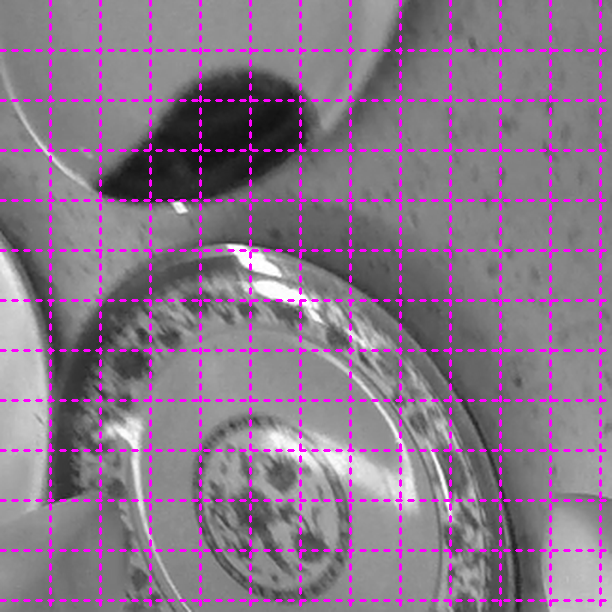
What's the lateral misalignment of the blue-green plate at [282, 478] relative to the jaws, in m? From here, 0.013 meters left.
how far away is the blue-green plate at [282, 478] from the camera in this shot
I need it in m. It's roughly 0.208 meters from the lens.
